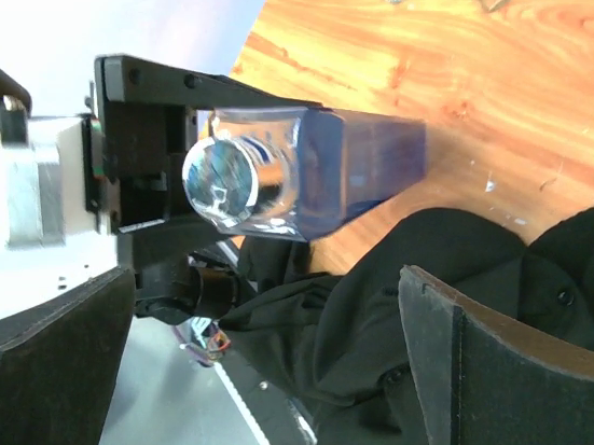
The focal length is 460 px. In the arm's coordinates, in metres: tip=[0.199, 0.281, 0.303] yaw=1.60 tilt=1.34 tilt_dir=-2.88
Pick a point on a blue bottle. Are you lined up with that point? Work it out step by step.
Blue bottle: pixel (290, 169)
Spot straight below the gripper: (546, 345)
Gap right in the image ≈ -0.010 m
Gap up in the image ≈ 0.049 m
Image right, in the arm's axes = (cos(yaw), sin(yaw)) = (cos(1.60), sin(1.60)) = (-0.029, 1.000)
Image up, in the arm's axes = (-sin(yaw), cos(yaw)) = (-1.000, -0.029)
Move = gap right × image right + gap up × image up = -0.010 × (-0.029, 1.000) + 0.049 × (-1.000, -0.029) = (-0.049, -0.011) m
Target = tip + move = (0.199, 0.281) + (-0.049, -0.011) = (0.150, 0.270) m
Length of the move = √((-0.049)² + (-0.011)²) = 0.050 m
Lined up (within 0.02 m)? 0.050 ≥ 0.02, so no
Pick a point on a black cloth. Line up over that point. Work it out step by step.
Black cloth: pixel (316, 331)
Spot straight below the gripper: (546, 345)
Gap right in the image ≈ -0.183 m
Gap up in the image ≈ 0.023 m
Image right, in the arm's axes = (cos(yaw), sin(yaw)) = (cos(1.60), sin(1.60)) = (-0.029, 1.000)
Image up, in the arm's axes = (-sin(yaw), cos(yaw)) = (-1.000, -0.029)
Move = gap right × image right + gap up × image up = -0.183 × (-0.029, 1.000) + 0.023 × (-1.000, -0.029) = (-0.018, -0.184) m
Target = tip + move = (0.199, 0.281) + (-0.018, -0.184) = (0.181, 0.097) m
Length of the move = √((-0.018)² + (-0.184)²) = 0.185 m
Lined up before moving (within 0.02 m)? 0.185 ≥ 0.02, so no
